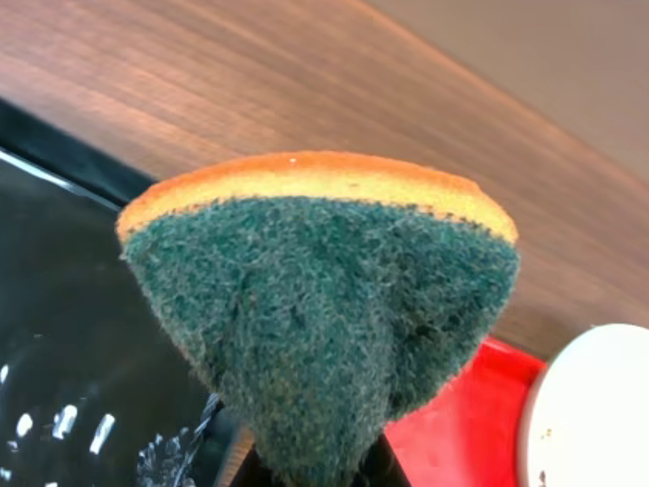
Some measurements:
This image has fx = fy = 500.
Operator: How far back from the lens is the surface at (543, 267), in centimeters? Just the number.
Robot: 39.3
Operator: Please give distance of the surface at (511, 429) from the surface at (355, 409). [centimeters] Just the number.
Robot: 30.3
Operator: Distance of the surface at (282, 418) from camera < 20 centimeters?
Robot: Yes
